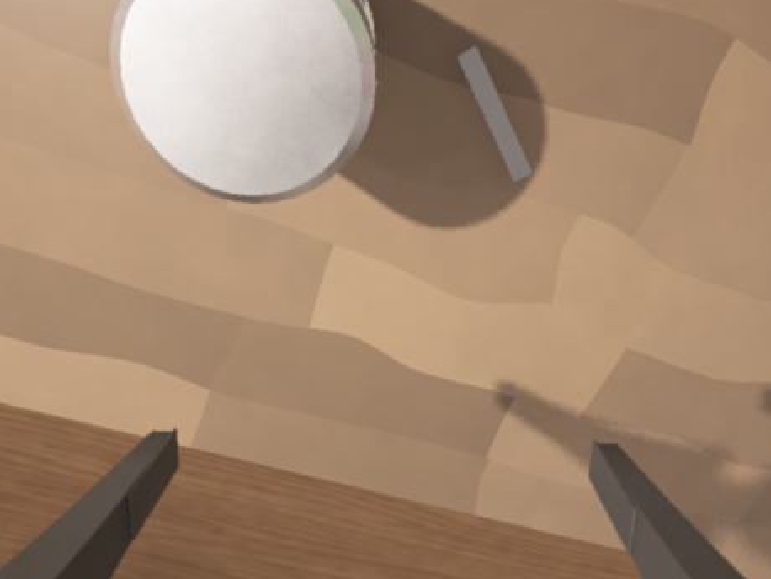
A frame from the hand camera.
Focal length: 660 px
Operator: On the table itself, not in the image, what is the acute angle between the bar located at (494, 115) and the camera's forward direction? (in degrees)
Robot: 26 deg
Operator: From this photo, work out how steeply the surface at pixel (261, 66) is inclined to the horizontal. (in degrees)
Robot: 0 deg
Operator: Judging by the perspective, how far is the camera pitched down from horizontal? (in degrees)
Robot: 63 deg
